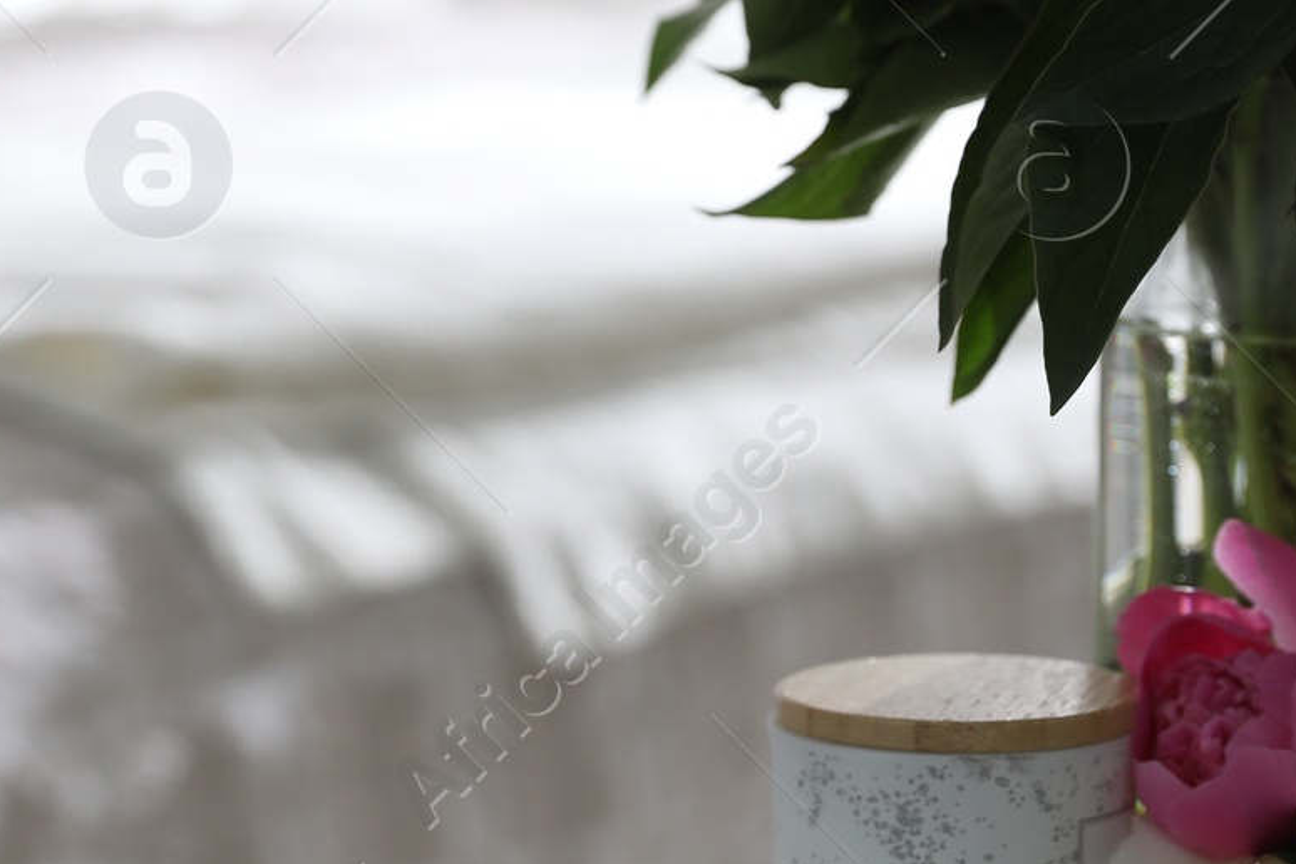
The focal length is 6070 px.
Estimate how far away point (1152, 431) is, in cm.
136.0
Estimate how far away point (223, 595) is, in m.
2.017
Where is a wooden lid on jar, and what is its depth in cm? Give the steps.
Position in the image: (956, 705)
Edges: (776, 700), (1134, 705)
Size in the image = √((1134 − 776)² + (705 − 700)²) = 358 px
Physical size ≈ 7.9 cm
Distance from the camera = focal length × physical size ÷ size in the image = 6070 × 7.9 ÷ 358 = 133.9 cm
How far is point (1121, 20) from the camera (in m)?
1.242
